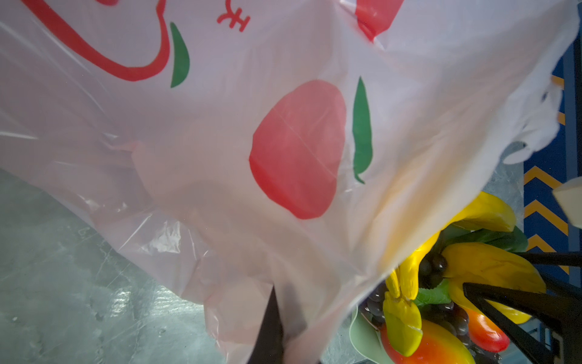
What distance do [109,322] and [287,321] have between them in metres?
0.207

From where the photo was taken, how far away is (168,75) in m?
0.161

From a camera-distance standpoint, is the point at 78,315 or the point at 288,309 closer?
the point at 288,309

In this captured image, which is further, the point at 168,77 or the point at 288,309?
the point at 168,77

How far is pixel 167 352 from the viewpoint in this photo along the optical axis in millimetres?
199

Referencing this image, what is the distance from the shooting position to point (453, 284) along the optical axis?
0.227 meters

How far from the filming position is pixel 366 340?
0.223 m

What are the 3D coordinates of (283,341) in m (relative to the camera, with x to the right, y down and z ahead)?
(0.000, 0.049, 0.065)

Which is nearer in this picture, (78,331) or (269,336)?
(269,336)

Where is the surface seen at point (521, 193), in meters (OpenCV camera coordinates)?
(0.601, 0.034, 0.515)

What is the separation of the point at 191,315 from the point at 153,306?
0.036 meters

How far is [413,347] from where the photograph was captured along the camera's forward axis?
17.8cm

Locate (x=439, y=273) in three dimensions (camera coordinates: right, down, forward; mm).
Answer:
(173, 100, 228)

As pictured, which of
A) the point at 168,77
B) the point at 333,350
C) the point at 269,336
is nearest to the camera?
the point at 269,336

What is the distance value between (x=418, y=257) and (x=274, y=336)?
181 mm

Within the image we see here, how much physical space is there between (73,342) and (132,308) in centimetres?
4.5

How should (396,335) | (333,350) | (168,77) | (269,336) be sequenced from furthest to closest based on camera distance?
(333,350), (396,335), (168,77), (269,336)

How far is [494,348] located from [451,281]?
11.2 centimetres

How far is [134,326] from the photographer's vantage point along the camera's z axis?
7.45 inches

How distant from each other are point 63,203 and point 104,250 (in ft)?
0.158

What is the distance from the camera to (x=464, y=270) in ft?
0.734

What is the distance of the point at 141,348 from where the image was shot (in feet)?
0.626

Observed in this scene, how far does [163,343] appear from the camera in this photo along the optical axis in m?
0.198
